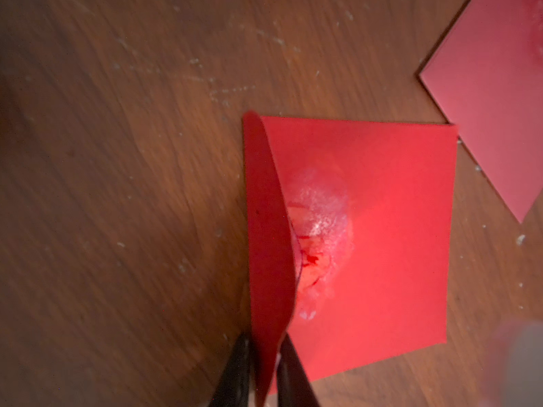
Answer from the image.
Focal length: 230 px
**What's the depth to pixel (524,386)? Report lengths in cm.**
15.9 centimeters

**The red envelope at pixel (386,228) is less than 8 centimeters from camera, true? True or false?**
False

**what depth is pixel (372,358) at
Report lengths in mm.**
117 millimeters

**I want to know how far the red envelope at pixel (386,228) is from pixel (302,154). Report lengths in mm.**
55 millimeters

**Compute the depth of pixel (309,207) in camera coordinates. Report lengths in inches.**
3.9 inches

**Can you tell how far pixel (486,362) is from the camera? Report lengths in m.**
0.145 meters

